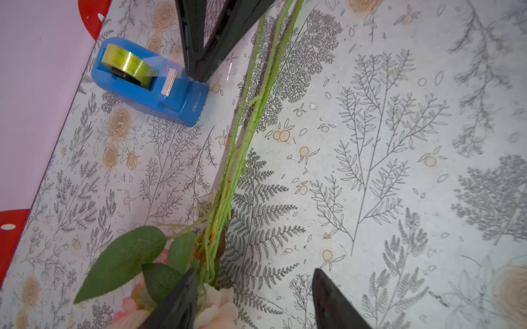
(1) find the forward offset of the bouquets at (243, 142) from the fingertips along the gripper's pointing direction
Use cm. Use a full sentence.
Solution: The gripper's remaining advance to be level with the bouquets at (243, 142) is 10.1 centimetres.
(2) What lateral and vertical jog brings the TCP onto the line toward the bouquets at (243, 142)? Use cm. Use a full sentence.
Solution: The planar move that aligns the end effector with the bouquets at (243, 142) is 1.3 centimetres to the left and 3.3 centimetres up.
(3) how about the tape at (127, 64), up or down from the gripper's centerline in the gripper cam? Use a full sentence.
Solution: For the jaws to point directly at the tape at (127, 64), the camera frame direction is up.
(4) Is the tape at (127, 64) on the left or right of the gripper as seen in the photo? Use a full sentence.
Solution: Compared with the jaws, the tape at (127, 64) is off to the left.
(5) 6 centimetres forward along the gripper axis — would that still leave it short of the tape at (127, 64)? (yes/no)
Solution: Yes
